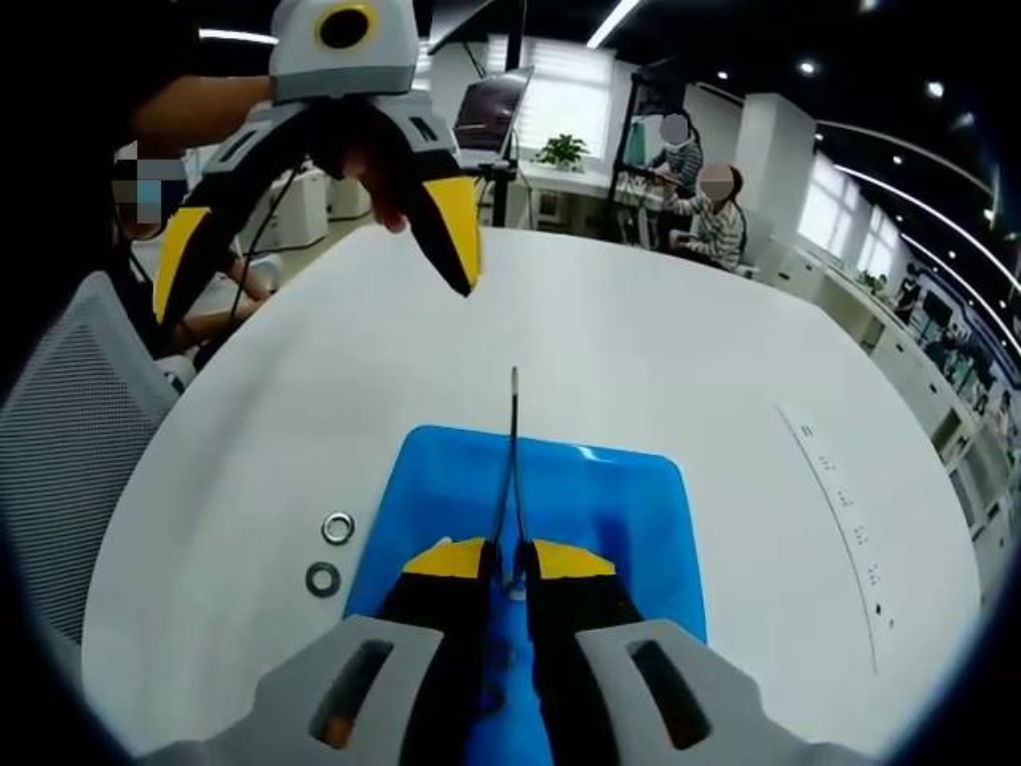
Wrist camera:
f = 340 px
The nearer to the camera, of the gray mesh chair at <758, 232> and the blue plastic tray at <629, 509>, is the blue plastic tray.
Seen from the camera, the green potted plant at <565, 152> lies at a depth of 2373 mm.
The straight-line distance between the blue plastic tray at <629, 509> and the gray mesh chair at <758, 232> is 2338 mm.
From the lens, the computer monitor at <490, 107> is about 587 mm away.
